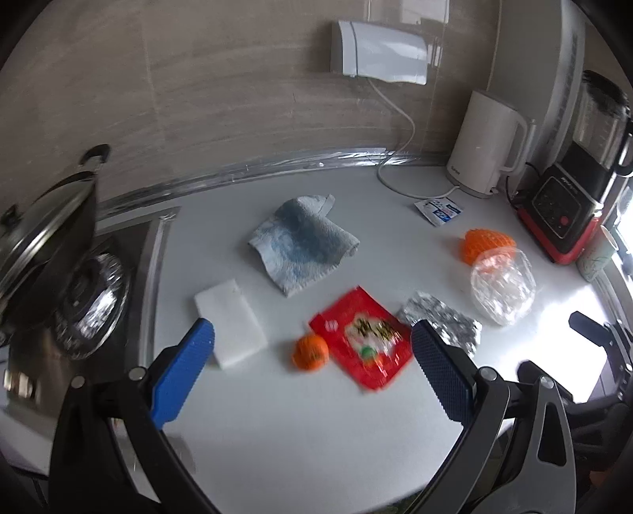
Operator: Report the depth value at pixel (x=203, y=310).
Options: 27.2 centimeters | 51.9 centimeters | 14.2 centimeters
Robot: 27.2 centimeters
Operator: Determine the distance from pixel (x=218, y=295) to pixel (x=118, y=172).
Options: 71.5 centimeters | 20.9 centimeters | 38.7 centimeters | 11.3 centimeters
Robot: 38.7 centimeters
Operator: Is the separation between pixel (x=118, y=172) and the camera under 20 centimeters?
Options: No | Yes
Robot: No
